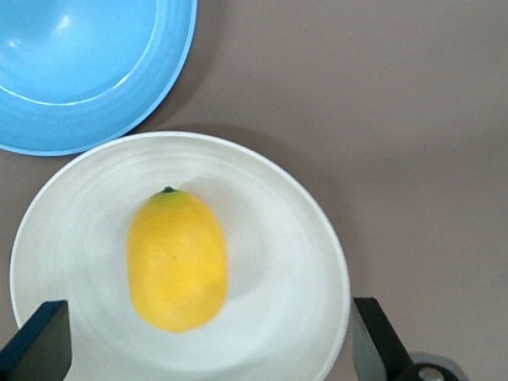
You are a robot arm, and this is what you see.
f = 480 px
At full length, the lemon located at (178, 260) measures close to 7.9 centimetres.
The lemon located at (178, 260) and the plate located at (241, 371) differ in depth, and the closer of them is the lemon.
